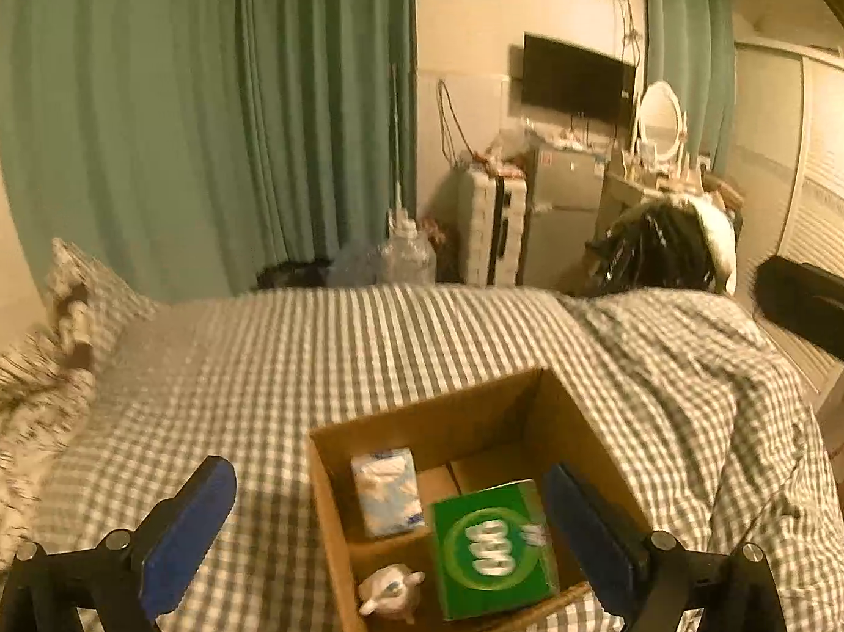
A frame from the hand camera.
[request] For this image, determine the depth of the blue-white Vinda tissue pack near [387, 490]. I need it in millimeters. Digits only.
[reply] 309
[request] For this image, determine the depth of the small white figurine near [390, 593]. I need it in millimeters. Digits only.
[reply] 234
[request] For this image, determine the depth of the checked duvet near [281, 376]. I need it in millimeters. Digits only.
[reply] 480
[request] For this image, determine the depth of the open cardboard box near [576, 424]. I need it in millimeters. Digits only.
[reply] 286
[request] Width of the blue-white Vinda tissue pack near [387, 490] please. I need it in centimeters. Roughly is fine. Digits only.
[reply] 5
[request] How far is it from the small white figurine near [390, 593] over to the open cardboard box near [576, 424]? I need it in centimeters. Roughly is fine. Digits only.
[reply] 20
